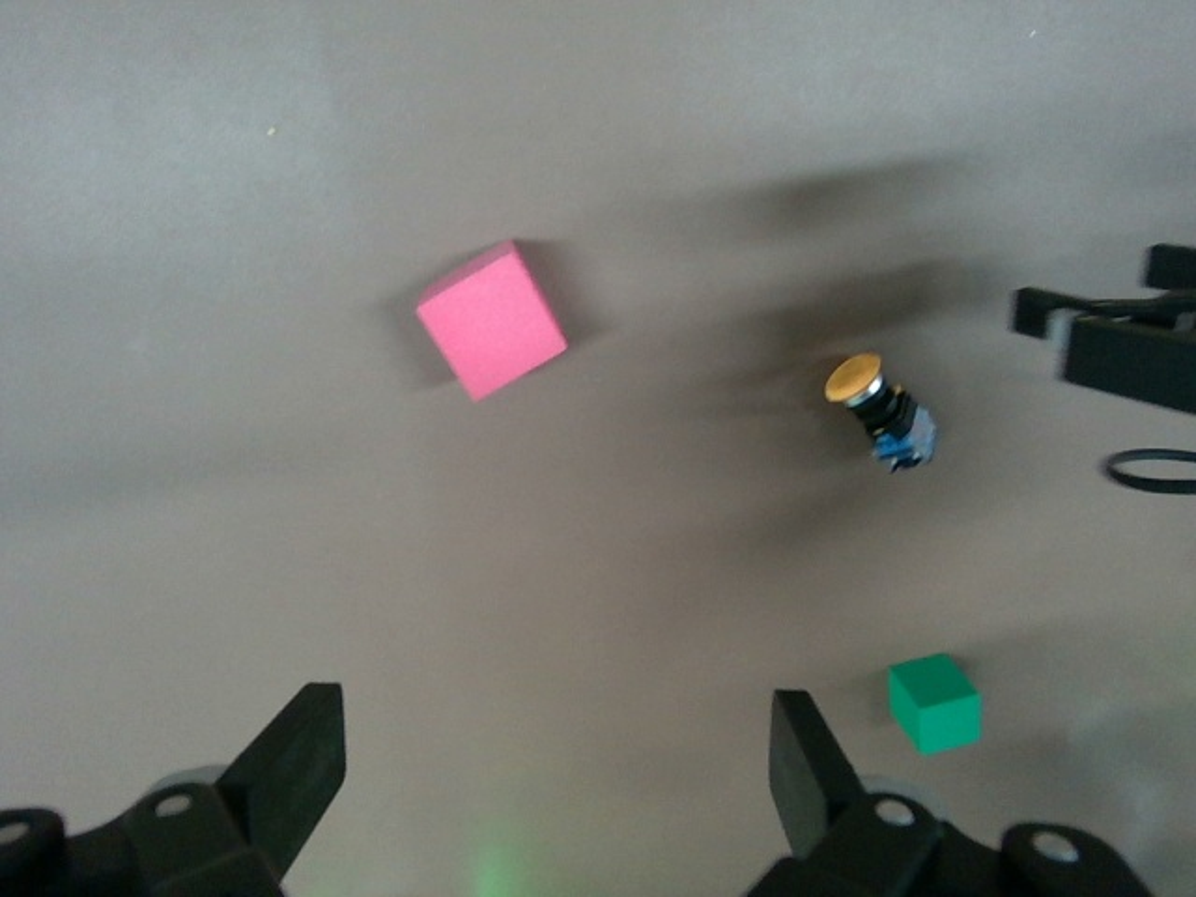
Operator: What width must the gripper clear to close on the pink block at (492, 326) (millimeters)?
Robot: About 59 mm.
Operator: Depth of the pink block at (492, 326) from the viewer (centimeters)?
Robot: About 38.2 cm.
